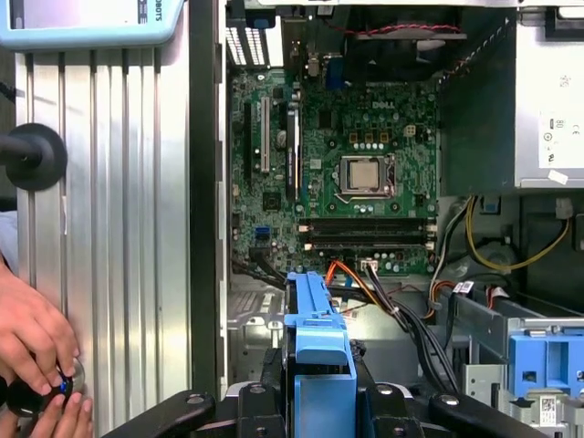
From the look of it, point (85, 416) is 44.1cm from the camera.
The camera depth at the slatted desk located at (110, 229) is 44.9cm.
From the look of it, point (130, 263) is 45.0cm from the camera.
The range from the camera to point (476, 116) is 34.9cm.
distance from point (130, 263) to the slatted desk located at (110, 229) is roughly 4.9cm
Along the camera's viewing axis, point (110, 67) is 44.4cm out.
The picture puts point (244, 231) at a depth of 42.8cm.
